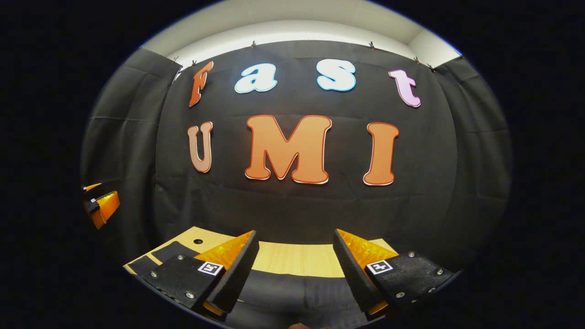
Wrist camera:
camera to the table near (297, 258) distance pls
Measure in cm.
59.9 cm
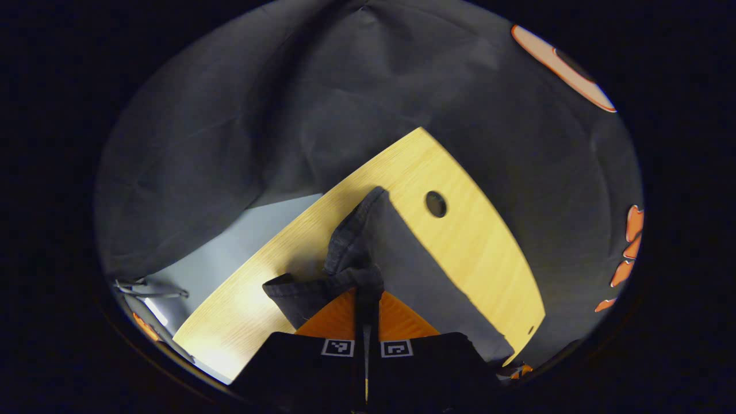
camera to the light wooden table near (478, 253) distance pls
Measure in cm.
35.2 cm
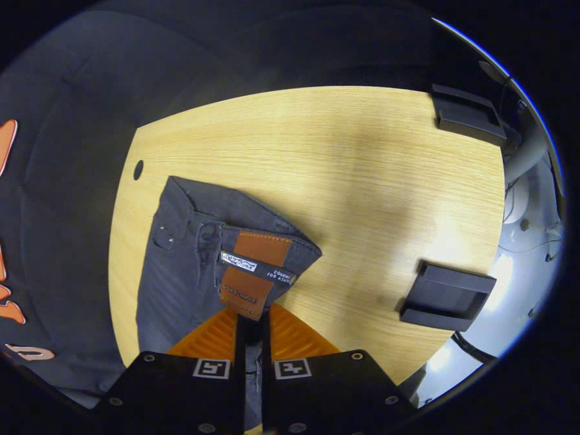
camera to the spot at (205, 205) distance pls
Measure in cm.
23.0 cm
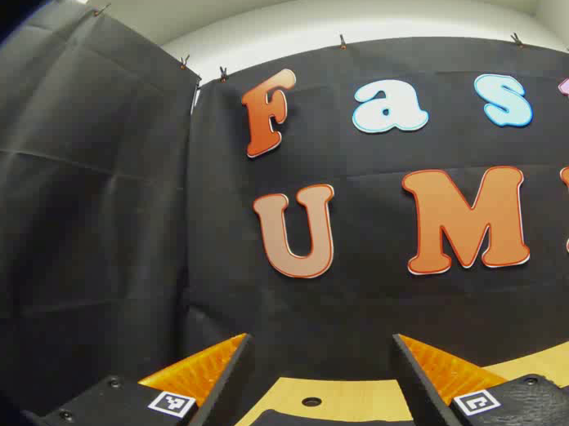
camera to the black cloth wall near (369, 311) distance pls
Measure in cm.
68.1 cm
